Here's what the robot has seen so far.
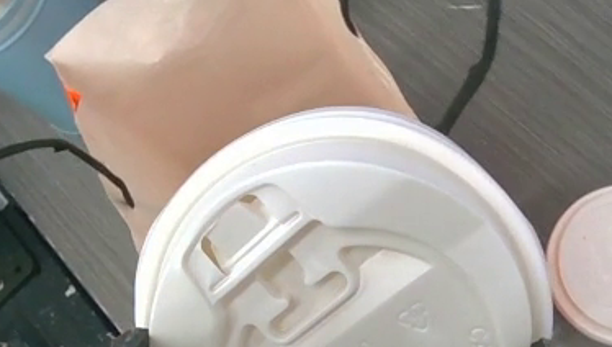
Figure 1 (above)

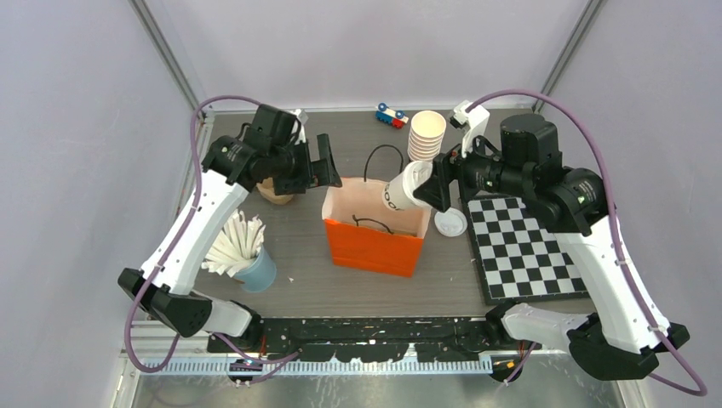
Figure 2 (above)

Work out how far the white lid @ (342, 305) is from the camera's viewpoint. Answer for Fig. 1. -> 13.8 cm
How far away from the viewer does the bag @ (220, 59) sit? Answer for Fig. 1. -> 30.1 cm
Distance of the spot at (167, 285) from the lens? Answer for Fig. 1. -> 13.7 cm
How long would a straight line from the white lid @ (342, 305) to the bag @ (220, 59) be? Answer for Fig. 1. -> 18.3 cm
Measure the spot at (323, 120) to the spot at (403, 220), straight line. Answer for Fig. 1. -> 2.4 cm
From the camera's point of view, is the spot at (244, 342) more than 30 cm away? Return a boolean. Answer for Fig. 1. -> False
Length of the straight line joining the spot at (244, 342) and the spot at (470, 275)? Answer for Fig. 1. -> 4.7 cm
